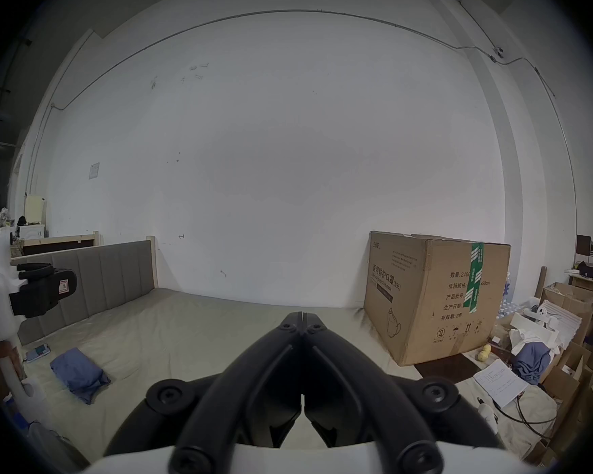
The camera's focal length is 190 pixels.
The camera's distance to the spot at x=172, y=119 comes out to 114 centimetres.
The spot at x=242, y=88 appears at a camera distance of 111 centimetres.
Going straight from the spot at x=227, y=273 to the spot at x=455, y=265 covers 122 centimetres.
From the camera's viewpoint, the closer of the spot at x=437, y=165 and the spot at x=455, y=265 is the spot at x=455, y=265.
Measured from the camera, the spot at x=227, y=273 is 120 centimetres away.
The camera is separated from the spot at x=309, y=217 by 115 centimetres.
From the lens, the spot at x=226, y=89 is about 111 centimetres away.
